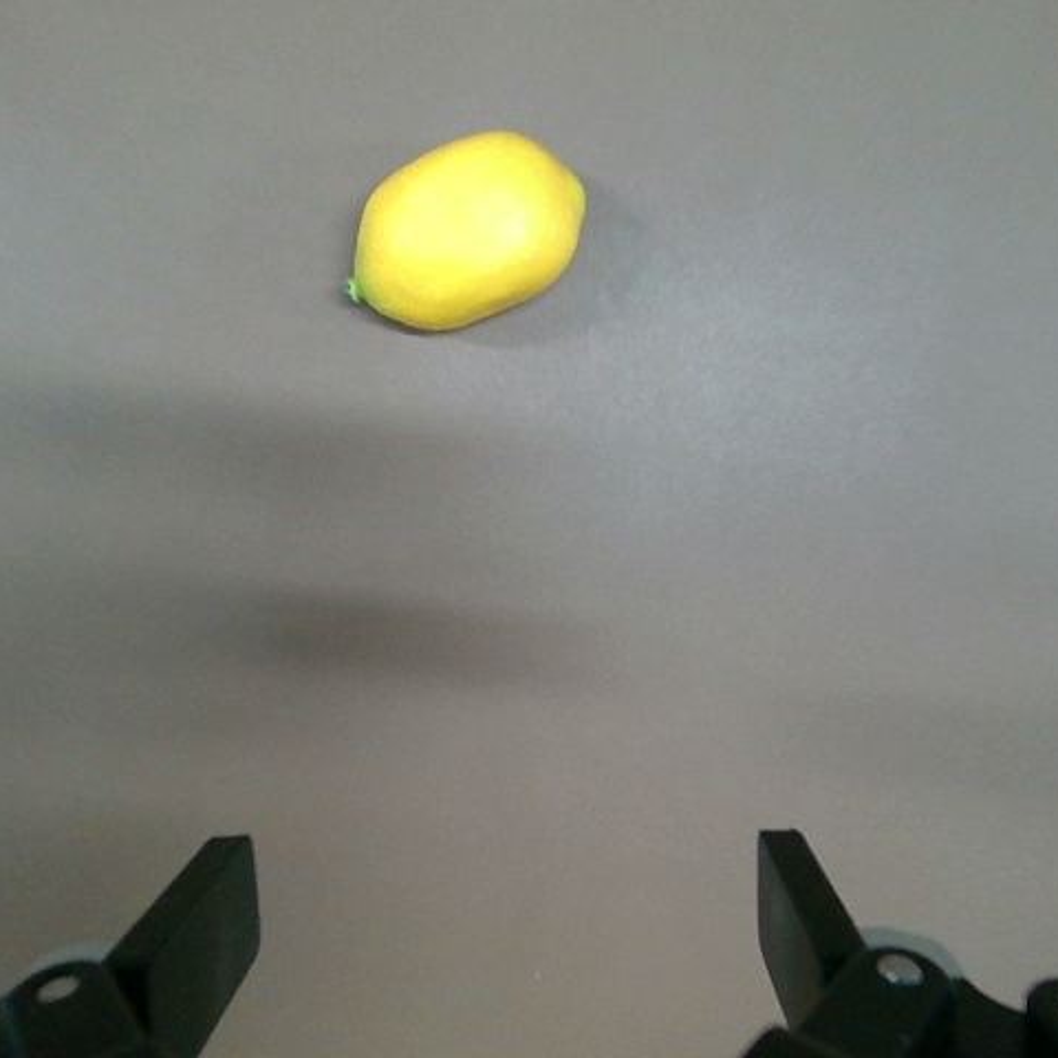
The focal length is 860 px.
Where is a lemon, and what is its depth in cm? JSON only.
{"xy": [468, 230], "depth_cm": 26.9}
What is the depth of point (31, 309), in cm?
32.3
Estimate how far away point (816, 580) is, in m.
0.359
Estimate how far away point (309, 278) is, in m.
0.327
